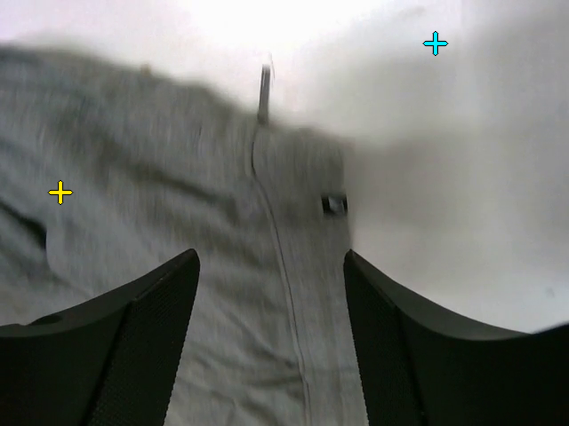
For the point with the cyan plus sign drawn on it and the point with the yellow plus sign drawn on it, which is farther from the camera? The point with the yellow plus sign drawn on it
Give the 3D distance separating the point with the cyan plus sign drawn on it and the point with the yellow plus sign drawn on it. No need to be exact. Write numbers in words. Two hundred forty-four millimetres
